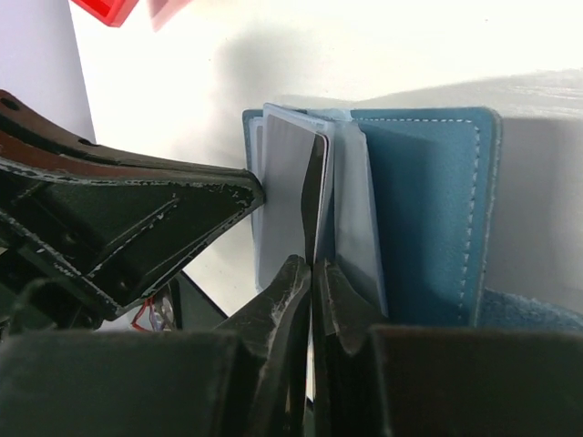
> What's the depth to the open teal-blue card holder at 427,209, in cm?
11.5 centimeters
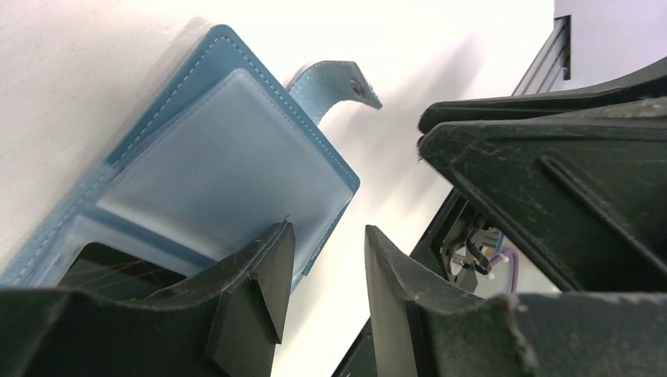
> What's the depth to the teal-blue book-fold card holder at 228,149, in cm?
12.3 centimeters
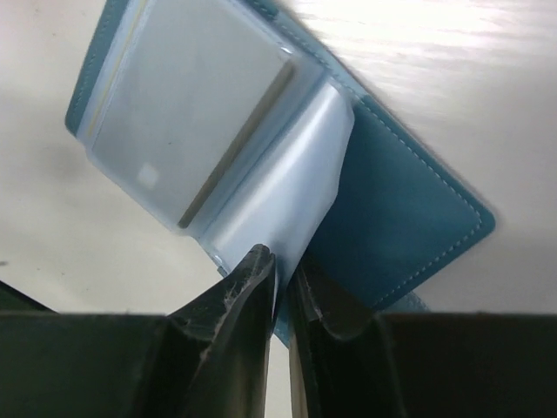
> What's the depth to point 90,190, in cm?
21.5 centimeters
